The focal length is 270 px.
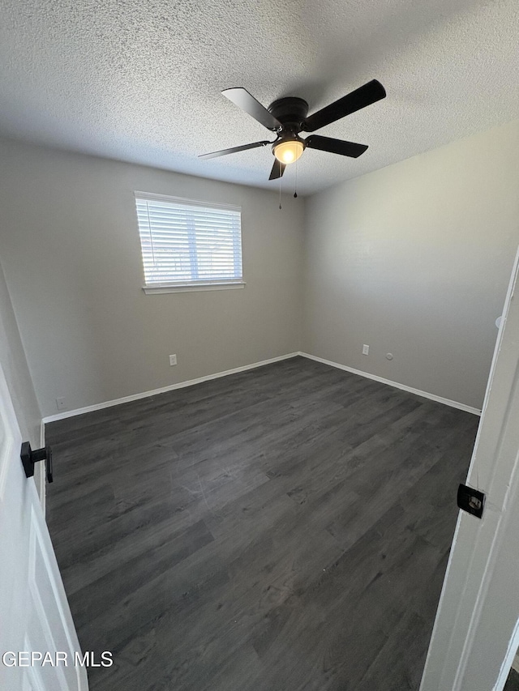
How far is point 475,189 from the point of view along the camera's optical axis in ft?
7.75

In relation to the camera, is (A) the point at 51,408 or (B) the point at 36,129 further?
(A) the point at 51,408

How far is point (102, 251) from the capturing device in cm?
261

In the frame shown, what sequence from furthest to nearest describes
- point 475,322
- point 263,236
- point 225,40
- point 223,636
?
point 263,236, point 475,322, point 225,40, point 223,636

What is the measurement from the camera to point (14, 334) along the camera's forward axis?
202 cm

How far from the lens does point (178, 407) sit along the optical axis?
2.84 metres

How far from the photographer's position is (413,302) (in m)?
2.95

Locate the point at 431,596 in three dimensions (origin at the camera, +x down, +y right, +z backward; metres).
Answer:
(1.11, 0.76, -1.17)

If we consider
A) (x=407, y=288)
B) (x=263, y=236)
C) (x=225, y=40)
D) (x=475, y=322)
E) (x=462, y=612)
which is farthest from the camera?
(x=263, y=236)

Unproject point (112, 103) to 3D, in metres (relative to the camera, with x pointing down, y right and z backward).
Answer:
(-1.54, -0.94, -1.69)

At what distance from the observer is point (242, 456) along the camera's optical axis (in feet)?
6.82

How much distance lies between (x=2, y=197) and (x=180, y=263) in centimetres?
152

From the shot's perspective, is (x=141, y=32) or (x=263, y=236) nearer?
(x=141, y=32)

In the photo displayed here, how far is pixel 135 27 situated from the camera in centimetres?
118

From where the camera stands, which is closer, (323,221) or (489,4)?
(489,4)

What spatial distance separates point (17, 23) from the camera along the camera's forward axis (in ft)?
3.75

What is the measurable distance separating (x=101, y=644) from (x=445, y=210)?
379 centimetres

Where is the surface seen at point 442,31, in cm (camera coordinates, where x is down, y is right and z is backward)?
(-149, 87, -126)

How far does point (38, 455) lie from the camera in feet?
2.29

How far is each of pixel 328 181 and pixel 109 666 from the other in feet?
13.8

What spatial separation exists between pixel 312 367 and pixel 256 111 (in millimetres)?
3064

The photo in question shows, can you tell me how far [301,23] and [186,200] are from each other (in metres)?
2.06

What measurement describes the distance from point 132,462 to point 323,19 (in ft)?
9.20
